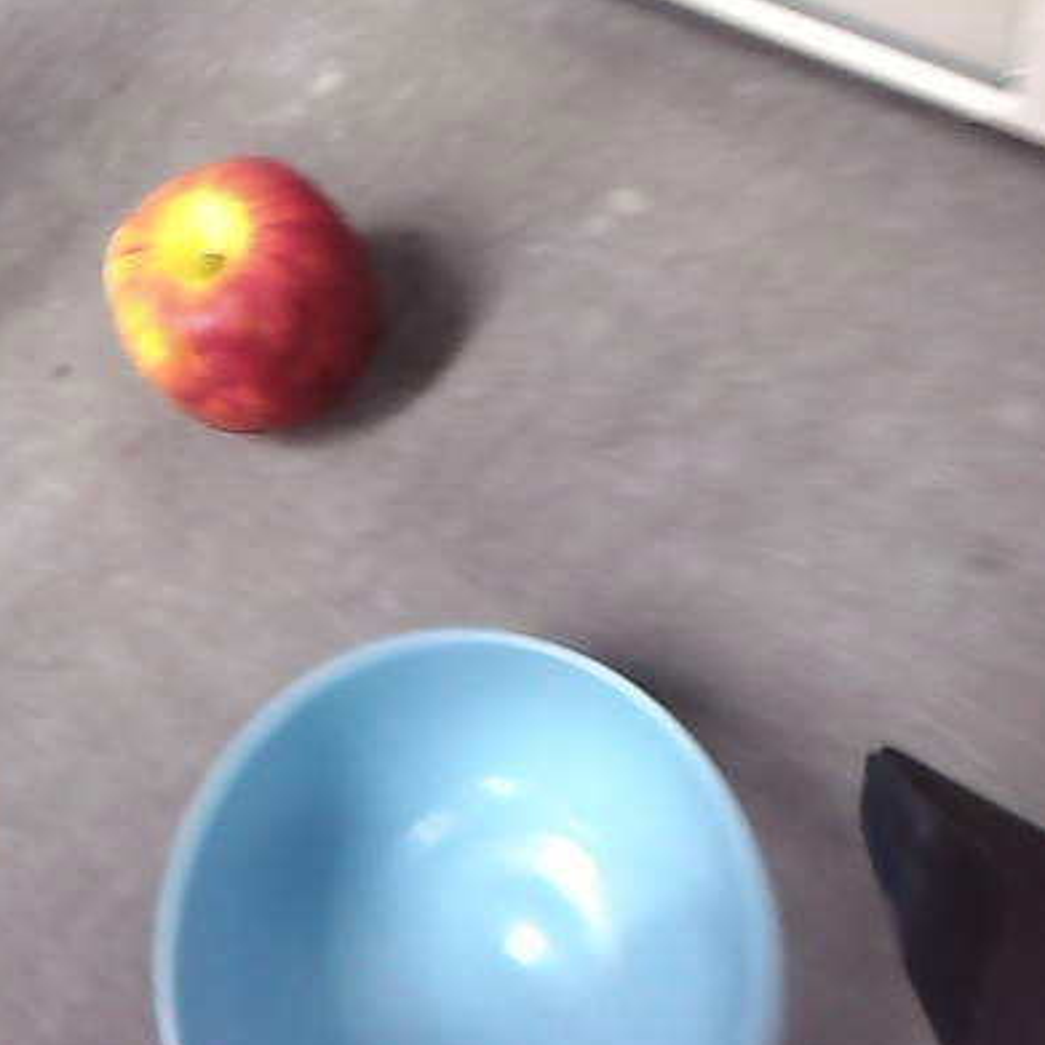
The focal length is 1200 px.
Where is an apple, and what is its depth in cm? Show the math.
Pixel: (241, 284)
Edge pixels: (156, 193), (330, 402)
Span in pixels = sqrt((330 - 156)^2 + (402 - 193)^2) = 272 px
Actual span ≈ 7.4 cm
Distance from the camera = focal length * actual span / span in pixels = 1200 * 7.4 / 272 = 32.6 cm
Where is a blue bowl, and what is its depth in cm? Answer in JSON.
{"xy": [466, 899], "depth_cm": 28.9}
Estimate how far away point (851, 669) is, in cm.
28.9
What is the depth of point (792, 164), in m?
0.35
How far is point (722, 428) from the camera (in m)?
0.33
